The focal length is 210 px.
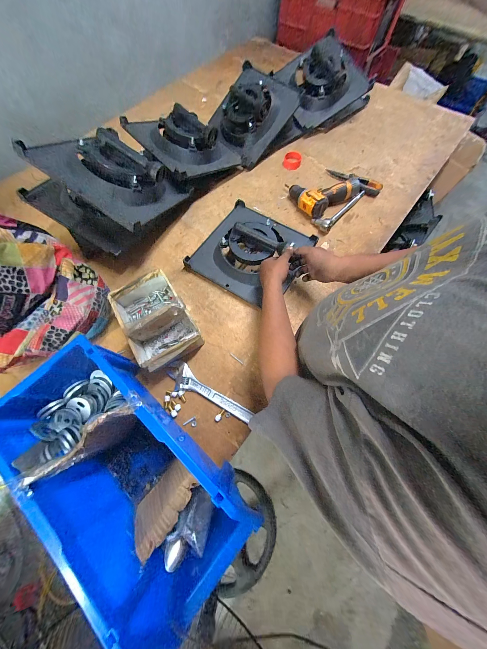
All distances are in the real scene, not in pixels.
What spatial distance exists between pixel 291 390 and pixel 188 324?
1.215 feet

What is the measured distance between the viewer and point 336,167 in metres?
0.812

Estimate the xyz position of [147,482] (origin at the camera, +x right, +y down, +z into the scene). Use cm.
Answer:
(-20.1, 33.1, 44.8)

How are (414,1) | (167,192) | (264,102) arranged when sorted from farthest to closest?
(414,1)
(264,102)
(167,192)

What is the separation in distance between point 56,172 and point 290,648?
6.228ft

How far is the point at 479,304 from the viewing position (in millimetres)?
153

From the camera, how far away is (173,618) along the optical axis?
310 mm

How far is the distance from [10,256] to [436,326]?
0.659 metres

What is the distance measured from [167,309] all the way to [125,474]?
0.362 metres

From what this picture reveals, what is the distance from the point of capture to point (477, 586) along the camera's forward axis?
95 mm

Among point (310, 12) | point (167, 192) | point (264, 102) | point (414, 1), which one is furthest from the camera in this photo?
point (414, 1)

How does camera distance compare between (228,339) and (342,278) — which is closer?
(342,278)

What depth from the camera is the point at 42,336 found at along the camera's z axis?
0.447 m

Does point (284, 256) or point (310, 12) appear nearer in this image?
point (284, 256)

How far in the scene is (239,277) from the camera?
0.608 m

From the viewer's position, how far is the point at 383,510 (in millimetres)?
132

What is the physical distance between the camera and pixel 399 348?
6.94 inches

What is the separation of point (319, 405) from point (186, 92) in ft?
5.023

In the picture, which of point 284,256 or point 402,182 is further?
point 402,182

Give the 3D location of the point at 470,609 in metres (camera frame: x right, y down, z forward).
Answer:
(0.104, 0.132, 0.099)

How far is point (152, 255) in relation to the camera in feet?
2.190

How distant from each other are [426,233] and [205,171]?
1128 mm

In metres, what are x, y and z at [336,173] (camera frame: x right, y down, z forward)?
(0.351, -0.568, 0.805)
